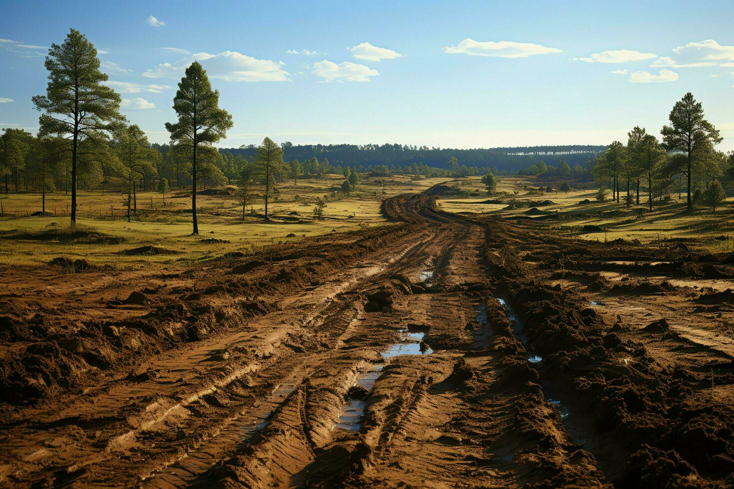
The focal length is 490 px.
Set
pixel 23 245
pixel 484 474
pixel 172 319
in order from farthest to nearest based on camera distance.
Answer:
pixel 23 245 → pixel 172 319 → pixel 484 474

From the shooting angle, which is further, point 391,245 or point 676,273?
point 391,245

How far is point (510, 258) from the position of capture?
26703mm

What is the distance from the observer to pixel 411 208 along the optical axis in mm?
79250

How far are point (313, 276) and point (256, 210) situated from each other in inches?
1988

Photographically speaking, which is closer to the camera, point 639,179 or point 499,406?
point 499,406

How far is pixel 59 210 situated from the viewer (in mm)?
60250

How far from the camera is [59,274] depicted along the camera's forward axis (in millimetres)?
18844

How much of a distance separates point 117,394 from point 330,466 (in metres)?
4.45

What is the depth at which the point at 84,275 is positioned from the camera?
1866 centimetres

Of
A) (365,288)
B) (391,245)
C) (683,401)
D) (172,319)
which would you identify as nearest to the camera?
(683,401)

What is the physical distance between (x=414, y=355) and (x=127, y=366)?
6.14m

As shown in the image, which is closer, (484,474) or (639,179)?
(484,474)

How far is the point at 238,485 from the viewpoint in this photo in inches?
223

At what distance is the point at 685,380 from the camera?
8734 millimetres

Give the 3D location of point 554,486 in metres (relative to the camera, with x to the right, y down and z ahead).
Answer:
(2.18, 2.82, 5.71)

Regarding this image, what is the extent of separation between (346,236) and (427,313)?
80.1 ft

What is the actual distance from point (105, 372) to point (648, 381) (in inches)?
395

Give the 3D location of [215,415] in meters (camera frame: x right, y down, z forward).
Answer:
(-2.44, 2.76, 7.93)

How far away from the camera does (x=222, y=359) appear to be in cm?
1049

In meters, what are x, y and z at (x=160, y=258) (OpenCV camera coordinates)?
(-10.62, 0.70, 25.22)

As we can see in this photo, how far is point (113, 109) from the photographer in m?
32.1

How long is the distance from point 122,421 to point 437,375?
576 centimetres
